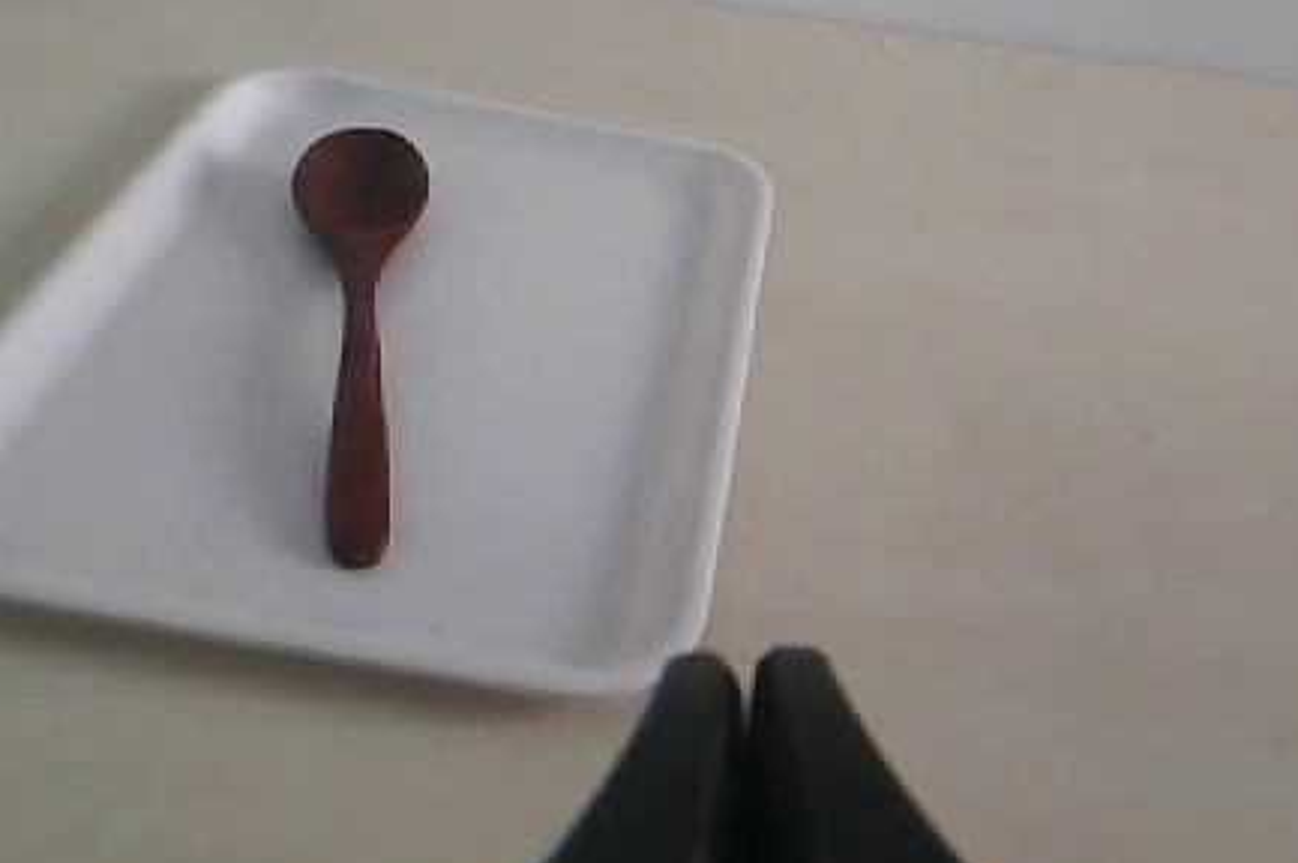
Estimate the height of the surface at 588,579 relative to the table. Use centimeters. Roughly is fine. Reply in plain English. Its height is 0 centimeters.
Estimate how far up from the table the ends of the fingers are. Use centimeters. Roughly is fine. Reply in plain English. The drop is 17 centimeters.
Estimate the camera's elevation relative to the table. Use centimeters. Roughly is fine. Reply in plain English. The camera is at 27 centimeters.
